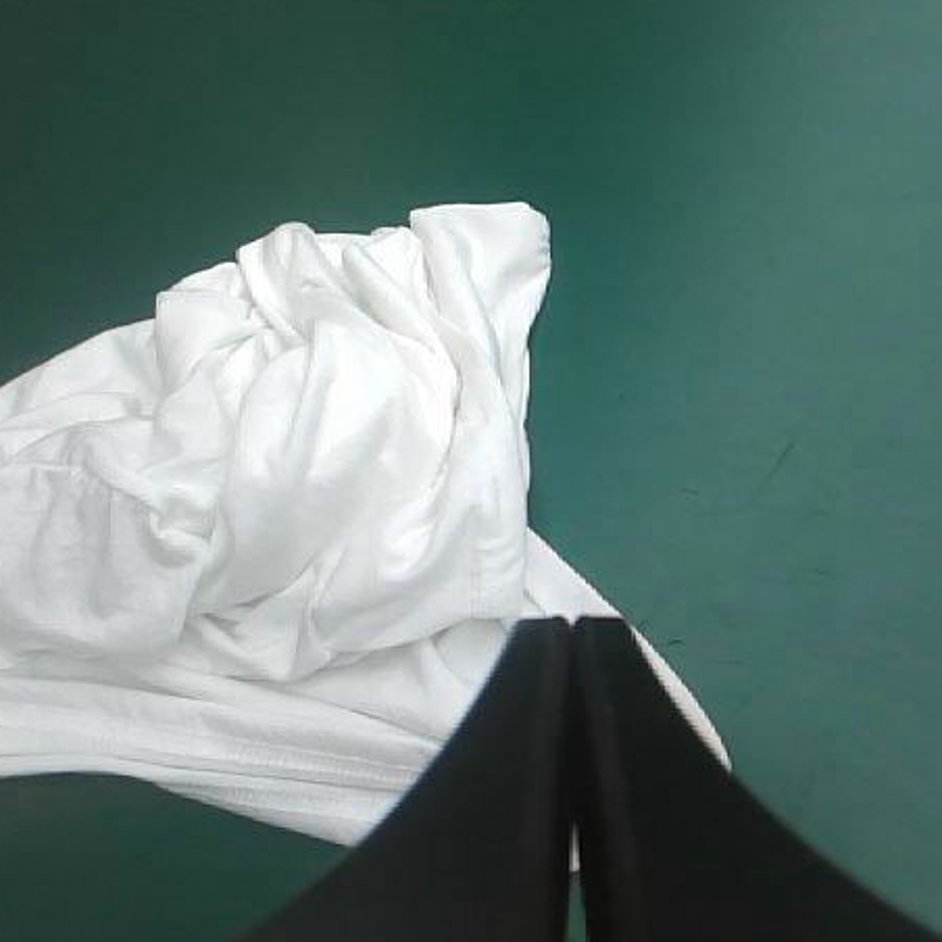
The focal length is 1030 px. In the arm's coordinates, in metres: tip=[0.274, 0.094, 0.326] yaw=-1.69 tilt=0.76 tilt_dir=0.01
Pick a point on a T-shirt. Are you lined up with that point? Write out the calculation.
T-shirt: at (301, 469)
Spot straight below the gripper: (634, 794)
Gap right in the picture ≈ -0.107 m
Gap up in the picture ≈ 0.097 m
Picture right, in the arm's axes = (cos(yaw), sin(yaw)) = (cos(-1.69), sin(-1.69)) = (-0.119, -0.993)
Picture up, in the arm's axes = (-sin(yaw), cos(yaw)) = (0.993, -0.119)
Move = gap right · picture right + gap up · picture up = -0.107 · (-0.119, -0.993) + 0.097 · (0.993, -0.119) = (0.109, 0.095) m
Goal = tip + move = (0.274, 0.094) + (0.109, 0.095) = (0.383, 0.189) m
Length of the move = √(0.109² + 0.095²) = 0.145 m
Lined up (within 0.02 m)? 0.145 ≥ 0.02, so no
